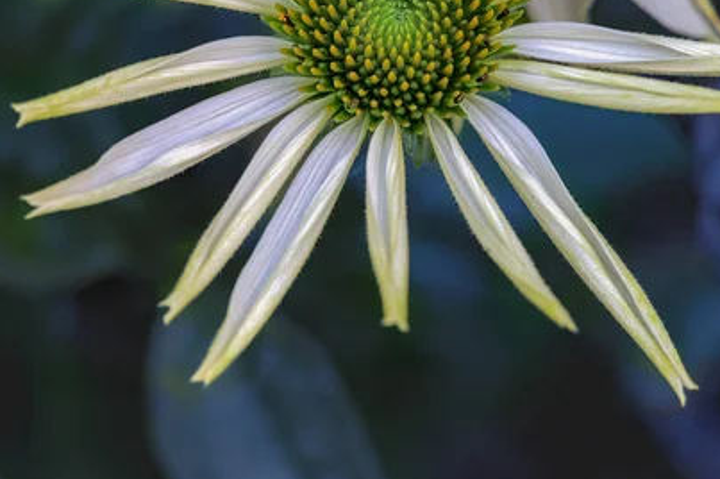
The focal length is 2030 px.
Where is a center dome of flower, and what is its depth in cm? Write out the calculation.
Position in the image: (395, 11)
Endpoints: (267, 18), (520, 6)
Span in the image = sqrt((520 - 267)**2 + (18 - 6)**2) = 253 px
Physical span ~ 2.3 cm
Distance from the camera = focal length * physical span / span in the image = 2030 * 2.3 / 253 = 18.5 cm
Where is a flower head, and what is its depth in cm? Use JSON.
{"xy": [385, 8], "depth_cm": 18.4}
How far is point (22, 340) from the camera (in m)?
0.244
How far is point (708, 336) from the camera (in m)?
0.239
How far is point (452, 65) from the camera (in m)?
0.182
